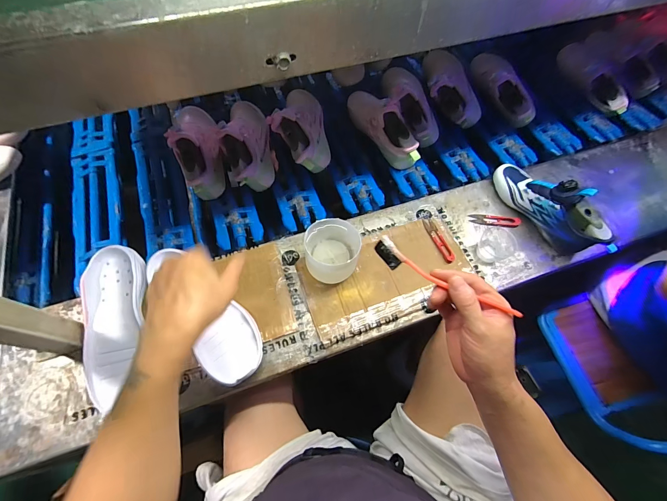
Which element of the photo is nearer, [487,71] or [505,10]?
[505,10]

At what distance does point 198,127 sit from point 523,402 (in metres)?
0.739

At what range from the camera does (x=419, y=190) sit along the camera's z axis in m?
0.699

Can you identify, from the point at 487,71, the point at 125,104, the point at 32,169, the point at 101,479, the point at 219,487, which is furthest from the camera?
the point at 487,71

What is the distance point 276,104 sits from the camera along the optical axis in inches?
32.41

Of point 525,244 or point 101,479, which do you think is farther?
point 525,244

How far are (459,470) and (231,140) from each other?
684mm

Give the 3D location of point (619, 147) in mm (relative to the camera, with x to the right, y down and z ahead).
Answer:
(698, -250, 744)

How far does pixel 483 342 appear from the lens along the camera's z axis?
31.5cm

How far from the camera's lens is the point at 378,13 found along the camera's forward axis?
0.327 m

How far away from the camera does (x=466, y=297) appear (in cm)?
32.2

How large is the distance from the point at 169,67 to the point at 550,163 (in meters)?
0.800

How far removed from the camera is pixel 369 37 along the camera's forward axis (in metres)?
0.348

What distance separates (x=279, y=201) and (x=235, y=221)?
0.347ft

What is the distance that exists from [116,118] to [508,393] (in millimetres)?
1199

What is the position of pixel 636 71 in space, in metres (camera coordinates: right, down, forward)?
(0.814, -0.482, 0.822)

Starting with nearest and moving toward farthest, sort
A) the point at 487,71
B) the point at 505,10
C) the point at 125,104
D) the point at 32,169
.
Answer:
1. the point at 125,104
2. the point at 505,10
3. the point at 32,169
4. the point at 487,71

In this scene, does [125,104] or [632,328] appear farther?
[632,328]

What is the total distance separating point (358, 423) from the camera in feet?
3.582

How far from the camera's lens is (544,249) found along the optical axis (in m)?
0.610

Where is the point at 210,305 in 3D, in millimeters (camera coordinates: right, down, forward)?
(-130, 58, 325)

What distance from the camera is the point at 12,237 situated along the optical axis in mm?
591

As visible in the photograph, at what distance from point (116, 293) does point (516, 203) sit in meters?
0.766
